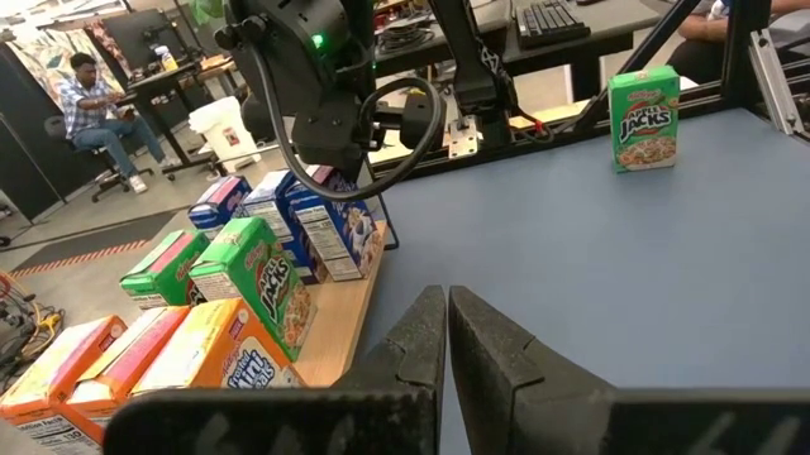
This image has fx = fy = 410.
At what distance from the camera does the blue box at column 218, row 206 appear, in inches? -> Approximately 17.3 in.
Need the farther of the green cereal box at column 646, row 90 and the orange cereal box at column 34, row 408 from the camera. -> The green cereal box.
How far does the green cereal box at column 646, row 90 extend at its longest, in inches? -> Approximately 4.9 in.
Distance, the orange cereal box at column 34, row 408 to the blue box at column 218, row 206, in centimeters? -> Approximately 23.4 cm.
